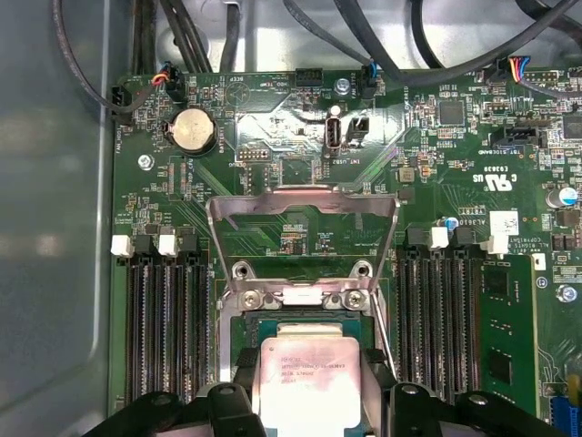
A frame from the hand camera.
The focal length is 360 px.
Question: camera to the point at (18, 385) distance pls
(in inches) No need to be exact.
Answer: 5

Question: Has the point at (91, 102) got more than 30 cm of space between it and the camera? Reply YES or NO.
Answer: NO

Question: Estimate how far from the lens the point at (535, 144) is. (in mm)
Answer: 169

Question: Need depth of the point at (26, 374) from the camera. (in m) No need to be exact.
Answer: 0.12

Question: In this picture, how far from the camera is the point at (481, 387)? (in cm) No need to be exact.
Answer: 15

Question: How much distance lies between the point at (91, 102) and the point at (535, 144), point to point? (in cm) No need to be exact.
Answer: 21

